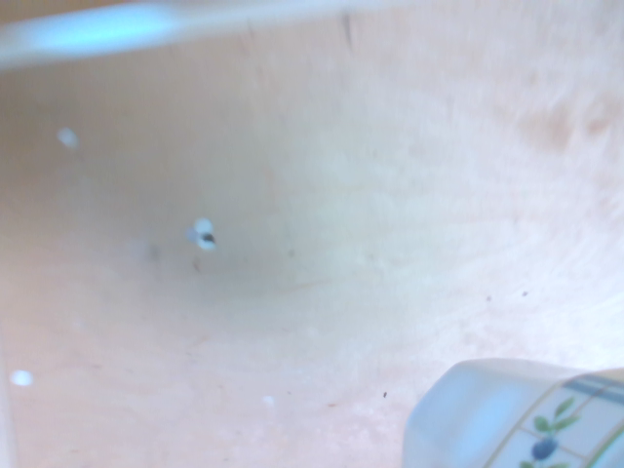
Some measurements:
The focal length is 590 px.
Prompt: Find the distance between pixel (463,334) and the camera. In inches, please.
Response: Somewhere near 12.0 in.

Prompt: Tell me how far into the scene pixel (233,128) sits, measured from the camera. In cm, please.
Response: The depth is 30.7 cm.

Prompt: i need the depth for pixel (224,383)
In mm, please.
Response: Roughly 303 mm from the viewpoint.

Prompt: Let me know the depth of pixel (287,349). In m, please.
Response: The depth is 0.304 m.

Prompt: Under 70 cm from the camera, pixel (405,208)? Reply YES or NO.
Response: YES

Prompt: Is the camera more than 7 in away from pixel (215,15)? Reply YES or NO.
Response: YES

